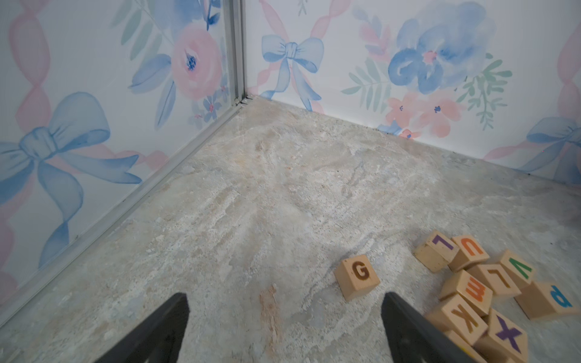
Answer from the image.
In terms of distance to the camera, between the light-wood letter block at pixel (436, 252) and the wooden block at pixel (358, 280) the larger belongs to the light-wood letter block.
